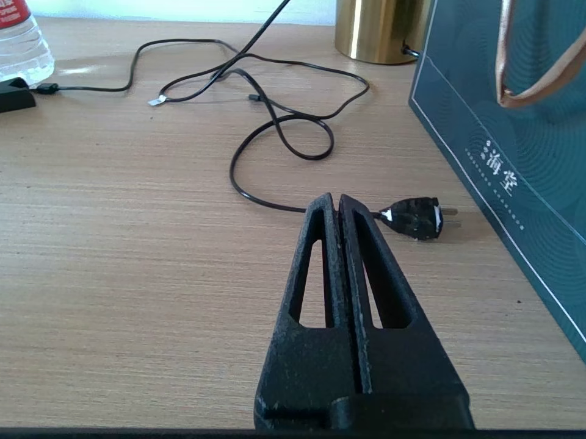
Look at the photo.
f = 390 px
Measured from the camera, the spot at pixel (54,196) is 33.1 cm away.
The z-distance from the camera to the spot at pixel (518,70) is 25.1 cm.
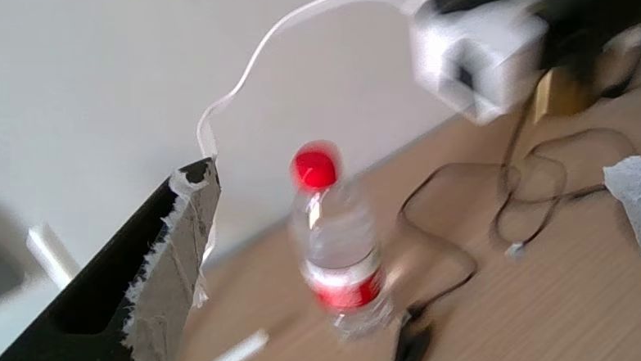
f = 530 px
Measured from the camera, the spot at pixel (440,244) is 61.4 cm away.
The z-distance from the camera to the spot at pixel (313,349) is 54.0 cm.
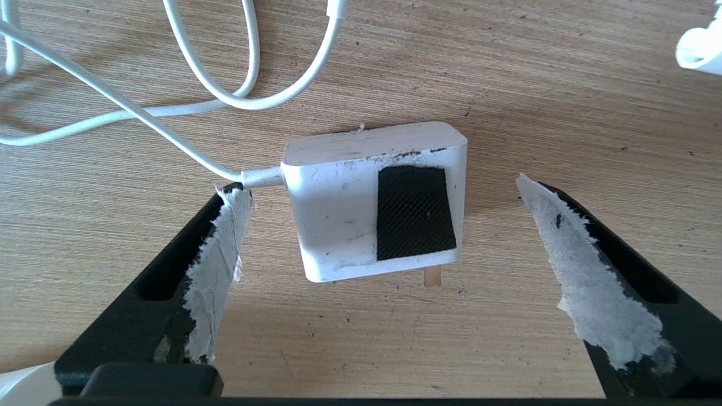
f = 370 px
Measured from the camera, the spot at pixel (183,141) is 14.1 cm away.
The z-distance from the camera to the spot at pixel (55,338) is 17.9 cm.
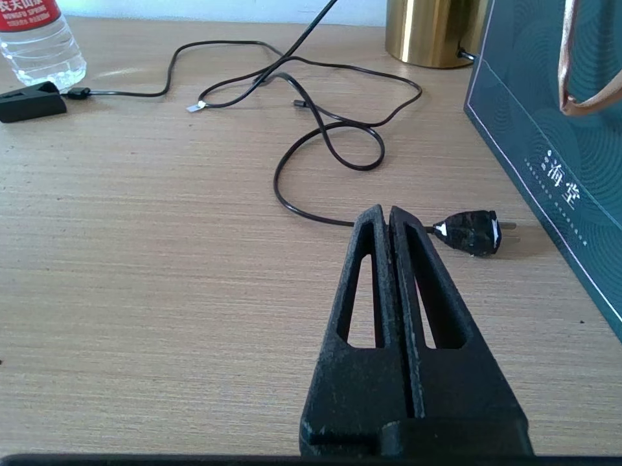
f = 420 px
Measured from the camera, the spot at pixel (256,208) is 33.3 cm away.
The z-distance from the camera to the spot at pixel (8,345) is 26.6 cm.
